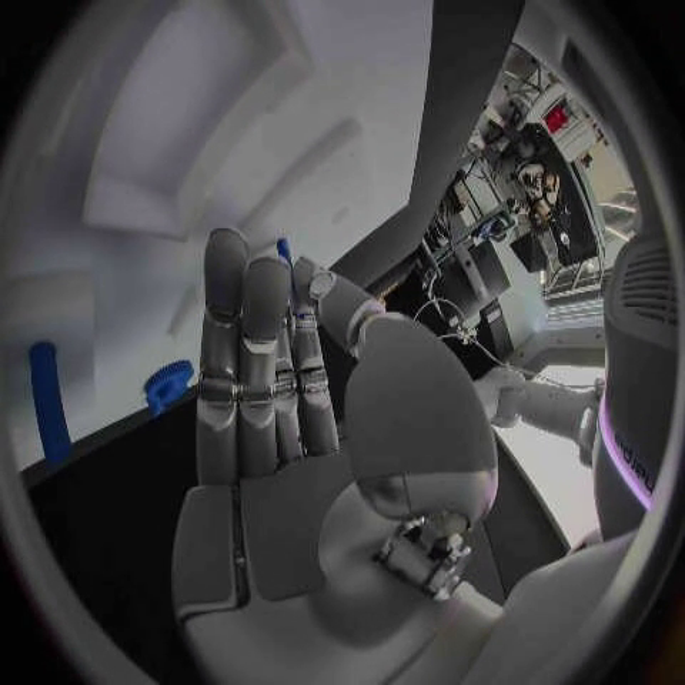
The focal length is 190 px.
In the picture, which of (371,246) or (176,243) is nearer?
(176,243)

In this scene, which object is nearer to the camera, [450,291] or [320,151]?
[320,151]

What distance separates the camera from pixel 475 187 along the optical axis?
191.9 cm

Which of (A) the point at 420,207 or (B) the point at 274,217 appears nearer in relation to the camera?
(B) the point at 274,217

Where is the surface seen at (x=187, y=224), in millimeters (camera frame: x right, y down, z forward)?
(-69, -43, 66)

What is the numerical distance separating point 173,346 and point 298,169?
159mm

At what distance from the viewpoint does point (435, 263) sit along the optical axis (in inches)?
40.17

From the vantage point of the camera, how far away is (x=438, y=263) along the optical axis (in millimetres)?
1213

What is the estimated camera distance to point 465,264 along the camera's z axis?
985 millimetres

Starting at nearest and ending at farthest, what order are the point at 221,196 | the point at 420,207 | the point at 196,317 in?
the point at 221,196
the point at 196,317
the point at 420,207

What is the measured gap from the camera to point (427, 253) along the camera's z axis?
3.335 ft

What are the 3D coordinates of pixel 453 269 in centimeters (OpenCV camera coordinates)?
(78.5, -39.2, 111.4)

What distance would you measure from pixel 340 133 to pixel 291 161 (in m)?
0.028

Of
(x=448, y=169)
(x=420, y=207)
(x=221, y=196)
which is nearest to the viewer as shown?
(x=221, y=196)

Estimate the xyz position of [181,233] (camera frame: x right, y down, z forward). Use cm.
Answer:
(-7.3, -4.1, 6.6)

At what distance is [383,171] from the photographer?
0.413 ft

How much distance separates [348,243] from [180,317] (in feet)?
0.604

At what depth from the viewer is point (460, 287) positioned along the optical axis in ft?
3.507

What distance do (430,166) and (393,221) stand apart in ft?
0.299

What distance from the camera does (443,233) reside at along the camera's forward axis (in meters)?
1.450

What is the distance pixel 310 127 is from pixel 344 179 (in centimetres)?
4.9

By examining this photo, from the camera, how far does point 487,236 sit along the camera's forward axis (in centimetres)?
113.6

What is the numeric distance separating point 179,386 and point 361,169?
0.245 meters
